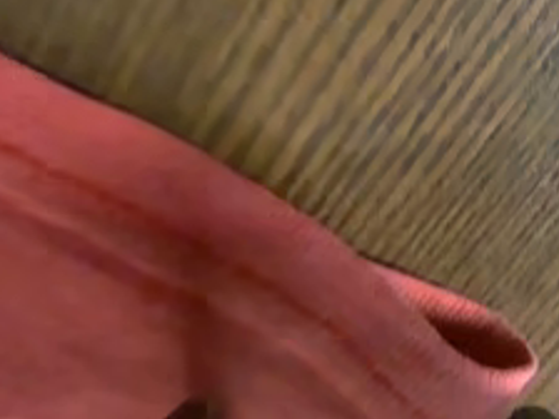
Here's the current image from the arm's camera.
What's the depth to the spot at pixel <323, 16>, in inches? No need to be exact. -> That's 3 inches.
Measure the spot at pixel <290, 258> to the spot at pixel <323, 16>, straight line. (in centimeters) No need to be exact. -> My estimate is 3 centimeters.
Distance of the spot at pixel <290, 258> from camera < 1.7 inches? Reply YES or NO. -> NO.
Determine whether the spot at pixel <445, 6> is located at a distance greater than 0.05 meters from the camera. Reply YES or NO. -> YES.
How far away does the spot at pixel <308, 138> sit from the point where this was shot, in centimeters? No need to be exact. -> 9 centimeters.
